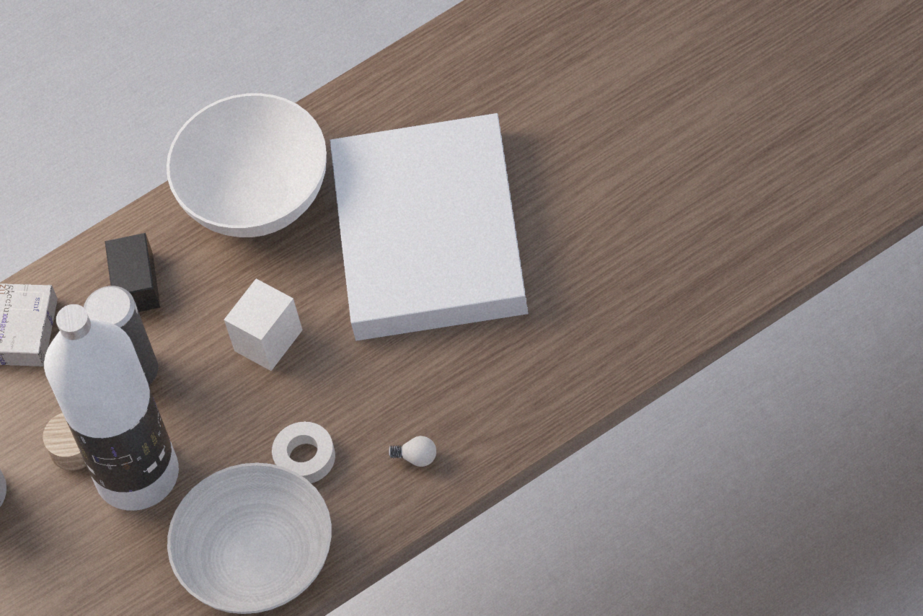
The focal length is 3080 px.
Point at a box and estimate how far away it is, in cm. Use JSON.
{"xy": [427, 227], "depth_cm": 323.9}
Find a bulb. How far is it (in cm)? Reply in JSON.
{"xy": [415, 451], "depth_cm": 311.3}
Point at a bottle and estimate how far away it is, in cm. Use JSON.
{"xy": [110, 410], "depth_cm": 297.3}
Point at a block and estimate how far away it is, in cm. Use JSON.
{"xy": [263, 324], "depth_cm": 316.7}
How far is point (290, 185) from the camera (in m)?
3.32
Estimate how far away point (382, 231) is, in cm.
324.2
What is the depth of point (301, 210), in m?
3.24
